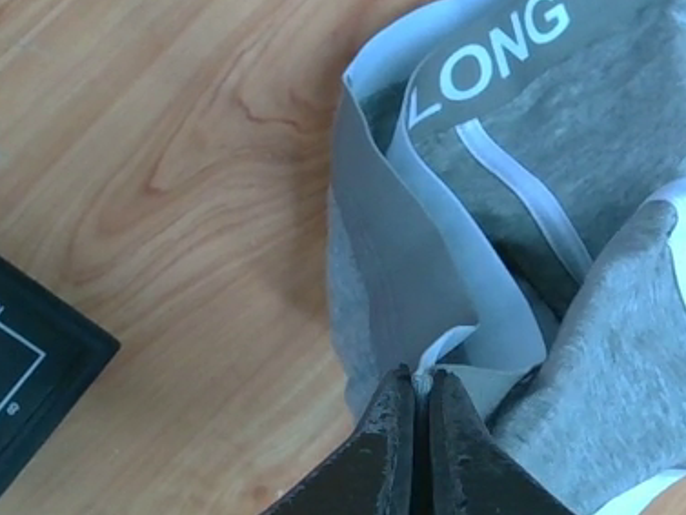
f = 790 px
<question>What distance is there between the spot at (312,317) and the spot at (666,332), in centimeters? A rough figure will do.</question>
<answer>12 cm.</answer>
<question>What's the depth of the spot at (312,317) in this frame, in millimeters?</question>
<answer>278 mm.</answer>
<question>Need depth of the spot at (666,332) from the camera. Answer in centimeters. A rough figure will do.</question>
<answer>23 cm.</answer>
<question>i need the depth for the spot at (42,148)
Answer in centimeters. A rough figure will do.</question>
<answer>26 cm.</answer>
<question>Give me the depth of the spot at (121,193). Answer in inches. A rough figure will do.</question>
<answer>10 in.</answer>
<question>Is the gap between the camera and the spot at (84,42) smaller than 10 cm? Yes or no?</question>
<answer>No.</answer>
